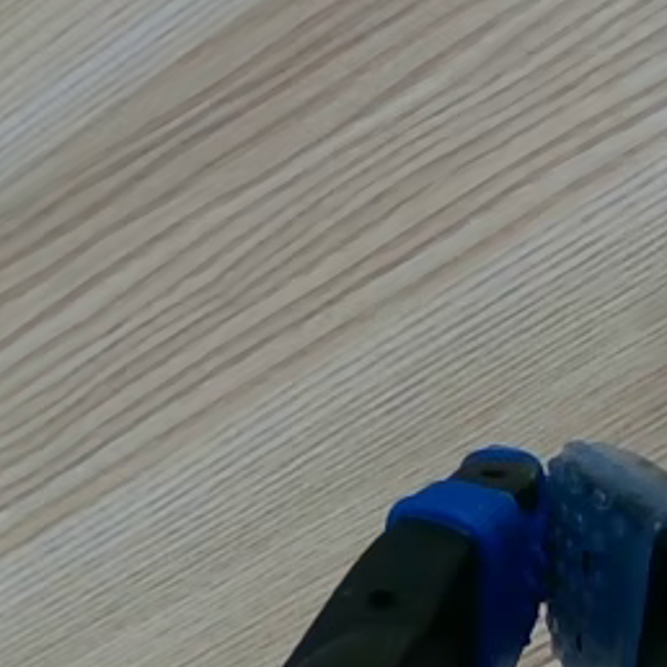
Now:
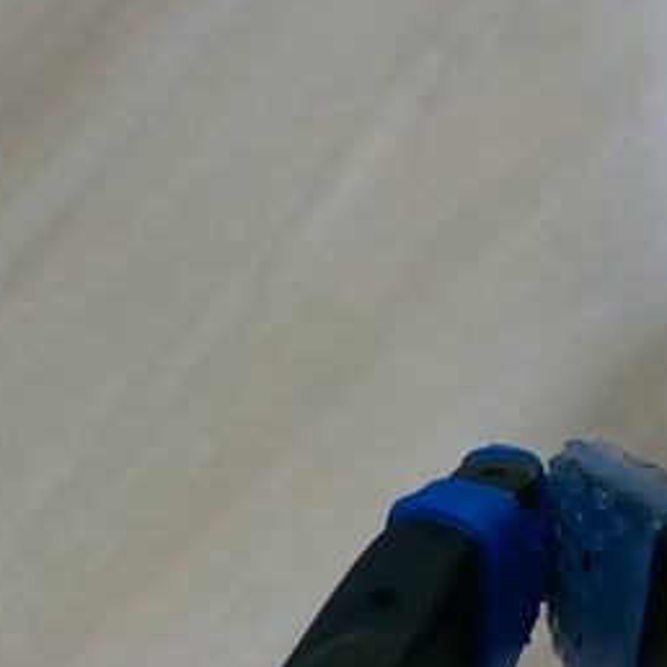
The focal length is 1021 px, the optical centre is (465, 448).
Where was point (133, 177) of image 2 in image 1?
out of view
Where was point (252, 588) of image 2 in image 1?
[64, 79]
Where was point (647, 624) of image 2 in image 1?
on the gripper
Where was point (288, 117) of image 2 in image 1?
out of view
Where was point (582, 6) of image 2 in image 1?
out of view
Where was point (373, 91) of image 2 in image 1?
out of view
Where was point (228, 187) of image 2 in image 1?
out of view
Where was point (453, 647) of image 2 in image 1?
on the gripper
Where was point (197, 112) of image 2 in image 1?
out of view
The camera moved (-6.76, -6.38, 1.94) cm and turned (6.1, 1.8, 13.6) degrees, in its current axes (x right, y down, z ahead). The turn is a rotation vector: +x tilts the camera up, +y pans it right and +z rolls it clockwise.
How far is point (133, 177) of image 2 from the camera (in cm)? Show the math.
In image 1: out of view, so can't triangulate
Depth ≈ 25.1 cm
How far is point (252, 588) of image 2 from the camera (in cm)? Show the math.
In image 1: (64, 79)
Lens distortion: small
Without the rotation = (64, 79) rotated by (-6.1, -1.8, -13.6) degrees = (-24, 298)
Disparity in y = 298 - 588 = -290 px
Pixels from centre = 298 - 448 = -150 px
Depth = (focal length * move down - pixels from centre * move ahead) / disparity = (1021 * (-6.38) - (-150) * 1.94) / (-290) = (-6513.98 - (-291)) / (-290) = -6222.98 / (-290) = 21.5 cm
